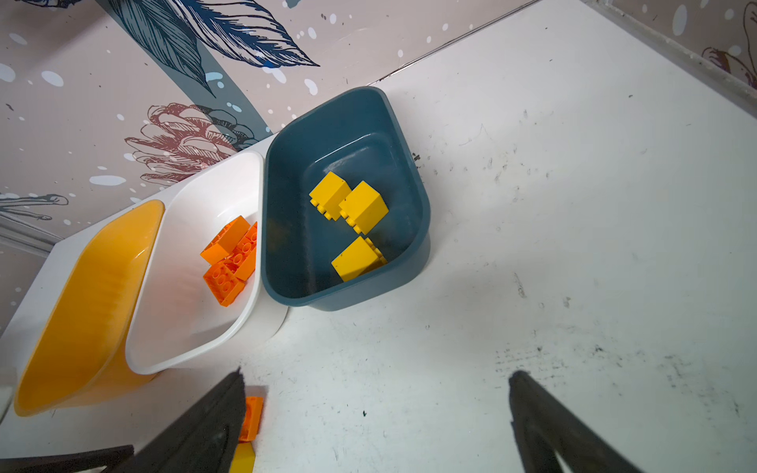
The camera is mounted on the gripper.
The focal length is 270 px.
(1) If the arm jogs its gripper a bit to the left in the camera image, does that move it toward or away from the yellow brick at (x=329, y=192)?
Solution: Toward.
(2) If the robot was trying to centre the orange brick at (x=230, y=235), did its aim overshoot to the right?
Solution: Yes.
